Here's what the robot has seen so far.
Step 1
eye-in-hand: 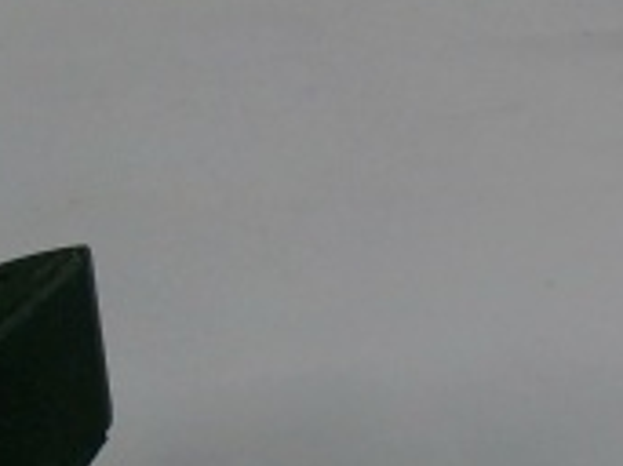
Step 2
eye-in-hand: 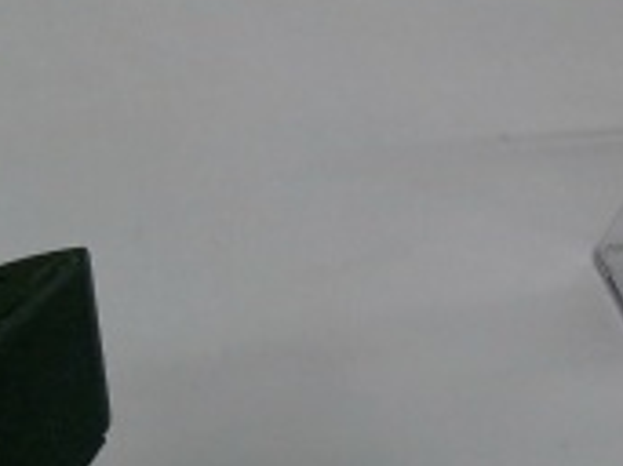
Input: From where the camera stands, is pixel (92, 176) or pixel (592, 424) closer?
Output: pixel (592, 424)
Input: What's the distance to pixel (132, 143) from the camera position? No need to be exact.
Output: 0.24 metres
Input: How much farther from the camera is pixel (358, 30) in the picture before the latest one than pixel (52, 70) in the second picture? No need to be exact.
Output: 0.04 metres
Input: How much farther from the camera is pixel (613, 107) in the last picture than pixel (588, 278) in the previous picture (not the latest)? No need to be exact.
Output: 0.06 metres
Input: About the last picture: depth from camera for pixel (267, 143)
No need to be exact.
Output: 0.25 metres
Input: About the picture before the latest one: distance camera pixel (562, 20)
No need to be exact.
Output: 0.32 metres
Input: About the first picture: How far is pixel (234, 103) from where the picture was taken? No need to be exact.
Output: 0.27 metres
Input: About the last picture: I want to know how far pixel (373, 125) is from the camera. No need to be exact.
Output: 0.26 metres
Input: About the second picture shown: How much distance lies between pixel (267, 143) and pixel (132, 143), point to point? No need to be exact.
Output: 0.04 metres
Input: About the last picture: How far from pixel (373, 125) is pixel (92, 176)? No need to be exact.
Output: 0.09 metres
